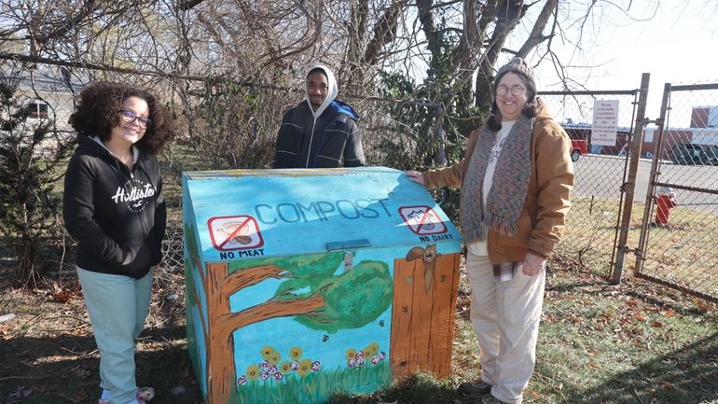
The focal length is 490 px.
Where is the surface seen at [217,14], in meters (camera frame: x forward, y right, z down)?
(5.30, -1.53, -2.04)

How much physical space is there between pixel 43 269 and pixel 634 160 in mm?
5577

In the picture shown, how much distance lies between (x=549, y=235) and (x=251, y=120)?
9.86 feet

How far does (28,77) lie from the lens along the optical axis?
395cm

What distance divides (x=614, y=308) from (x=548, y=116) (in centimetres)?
277

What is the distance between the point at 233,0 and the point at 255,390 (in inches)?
170

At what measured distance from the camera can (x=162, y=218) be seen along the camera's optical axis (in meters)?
2.65

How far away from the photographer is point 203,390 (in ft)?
8.52

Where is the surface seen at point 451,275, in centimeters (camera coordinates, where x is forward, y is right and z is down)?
(272, 52, 41)

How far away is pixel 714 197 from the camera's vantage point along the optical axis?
11.6 metres

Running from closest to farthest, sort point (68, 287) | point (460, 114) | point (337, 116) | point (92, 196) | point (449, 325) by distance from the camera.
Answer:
point (92, 196), point (449, 325), point (337, 116), point (68, 287), point (460, 114)

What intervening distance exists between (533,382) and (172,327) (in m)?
2.63

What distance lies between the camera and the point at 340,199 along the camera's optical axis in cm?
274

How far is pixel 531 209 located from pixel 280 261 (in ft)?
4.14

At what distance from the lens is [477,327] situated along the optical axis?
2.80m

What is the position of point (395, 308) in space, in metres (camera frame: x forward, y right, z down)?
(2.62, 0.20, 0.57)

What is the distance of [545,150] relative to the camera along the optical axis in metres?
2.33

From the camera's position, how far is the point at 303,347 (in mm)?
2459

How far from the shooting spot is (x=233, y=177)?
2729 millimetres

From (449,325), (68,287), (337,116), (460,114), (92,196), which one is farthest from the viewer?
(460,114)

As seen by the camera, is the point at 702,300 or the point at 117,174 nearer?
the point at 117,174

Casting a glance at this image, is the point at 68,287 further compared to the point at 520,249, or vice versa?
the point at 68,287

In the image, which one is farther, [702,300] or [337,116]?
[702,300]
